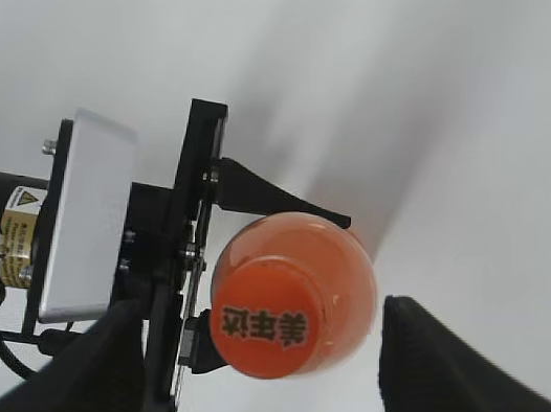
Is the label seen at 25,203 right of the gripper or left of it?

left

In the eye-in-hand camera, how far vertically is the bottle seen at 294,293 from the gripper's approach line, in meters?

0.007 meters up

To line the hand up with the orange cap seen at 267,318, how far left or right, and how far up or down, in meters?

0.001 meters right; 0.001 meters up

left/right distance from the fingertips to the bottle seen at 294,293
(Unit: meters)

0.008 meters right

